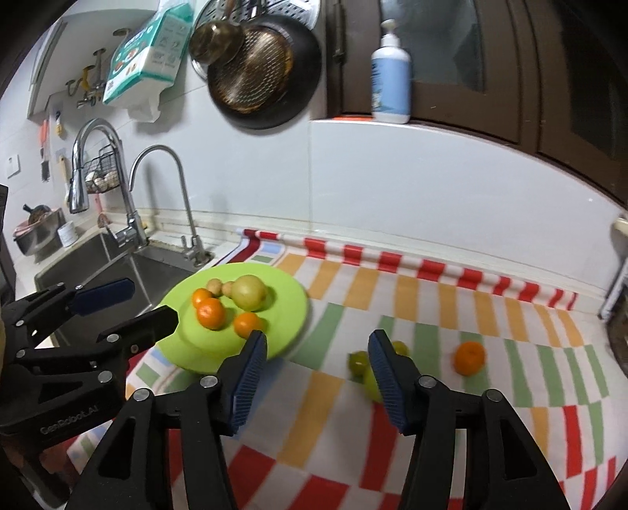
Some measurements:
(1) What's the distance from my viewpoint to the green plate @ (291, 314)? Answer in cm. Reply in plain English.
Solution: Seen from the camera, the green plate @ (291, 314) lies at a depth of 31.1cm.
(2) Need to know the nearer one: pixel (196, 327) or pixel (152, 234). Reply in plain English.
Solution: Of pixel (196, 327) and pixel (152, 234), nearest the camera position is pixel (196, 327).
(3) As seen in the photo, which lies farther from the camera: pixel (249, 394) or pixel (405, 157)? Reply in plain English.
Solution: Depth comparison of pixel (249, 394) and pixel (405, 157): the farther is pixel (405, 157).
